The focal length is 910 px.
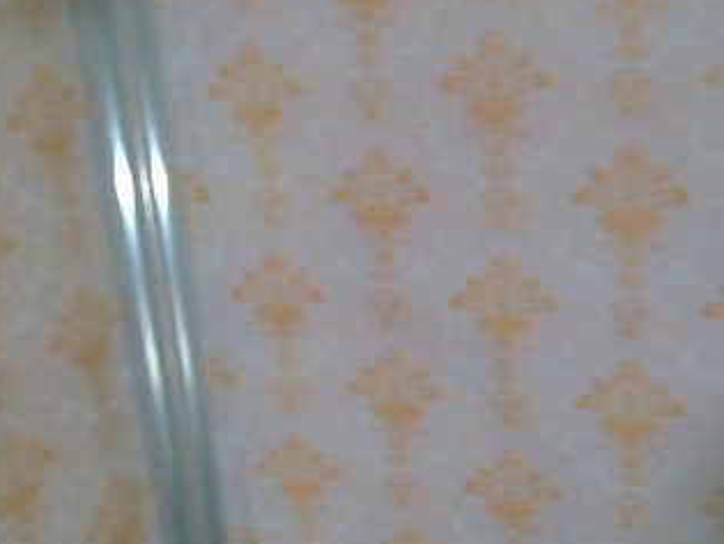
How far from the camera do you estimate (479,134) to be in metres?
0.492

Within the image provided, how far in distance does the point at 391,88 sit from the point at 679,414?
0.244 metres

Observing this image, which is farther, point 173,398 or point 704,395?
point 173,398

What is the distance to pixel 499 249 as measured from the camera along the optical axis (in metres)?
0.505

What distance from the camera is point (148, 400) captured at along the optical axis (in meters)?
0.591

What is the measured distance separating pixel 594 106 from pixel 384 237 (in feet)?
0.470

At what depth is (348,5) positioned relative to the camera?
501 mm

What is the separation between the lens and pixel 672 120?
1.474 feet

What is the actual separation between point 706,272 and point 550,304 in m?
0.089

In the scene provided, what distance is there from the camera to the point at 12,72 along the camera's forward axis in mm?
497

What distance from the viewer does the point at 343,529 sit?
0.603m

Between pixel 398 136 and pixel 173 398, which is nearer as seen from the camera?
pixel 398 136

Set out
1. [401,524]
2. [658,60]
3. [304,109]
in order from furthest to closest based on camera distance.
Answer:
[401,524] > [304,109] > [658,60]

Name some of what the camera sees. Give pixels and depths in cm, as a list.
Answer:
- metal post [148,308]: 57.8 cm

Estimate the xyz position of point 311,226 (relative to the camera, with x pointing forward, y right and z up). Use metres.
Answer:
(0.548, -0.028, 0.027)

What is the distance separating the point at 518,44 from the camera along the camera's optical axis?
0.470 m

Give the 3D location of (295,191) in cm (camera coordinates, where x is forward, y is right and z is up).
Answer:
(54.6, -3.8, 4.7)

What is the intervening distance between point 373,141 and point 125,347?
205mm
